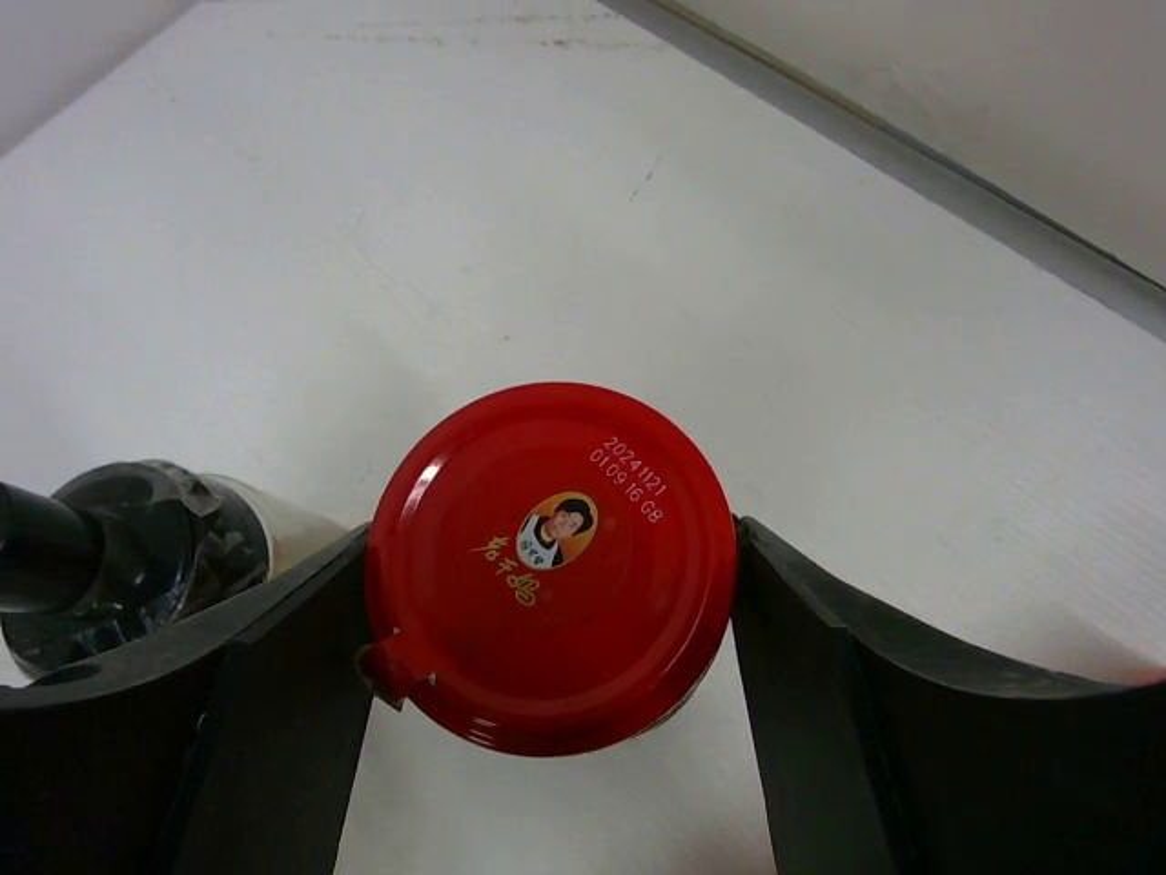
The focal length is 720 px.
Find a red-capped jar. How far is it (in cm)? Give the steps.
Position in the image: (552, 538)
Edge pixels: (544, 755), (557, 384)
Size in the image = sqrt((557 - 544)**2 + (755 - 384)**2) = 371 px
Real size ~ 6.4 cm
Depth = focal length * real size / size in the image = 720 * 6.4 / 371 = 12.4 cm
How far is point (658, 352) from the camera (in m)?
0.28
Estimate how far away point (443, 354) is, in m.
0.30
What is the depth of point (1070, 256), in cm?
27.4
